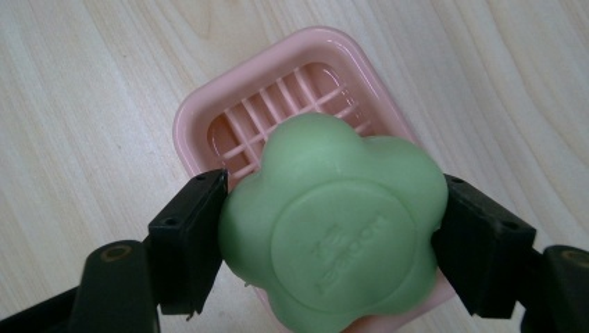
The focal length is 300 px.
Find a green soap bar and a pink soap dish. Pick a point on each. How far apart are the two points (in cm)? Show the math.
Green soap bar: at (332, 215), depth ≈ 6.8 cm
Pink soap dish: at (311, 74), depth ≈ 13.5 cm
Gap across the image ≈ 5.2 cm
Depth gap = 13.5 - 6.8 = 6.7 cm
Distance = sqrt(gap across the image^2 + depth gap^2) = sqrt(5.2^2 + 6.7^2) = 8.5 cm
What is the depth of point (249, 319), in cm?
15.2
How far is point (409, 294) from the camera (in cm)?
7.8
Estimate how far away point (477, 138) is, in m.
0.149
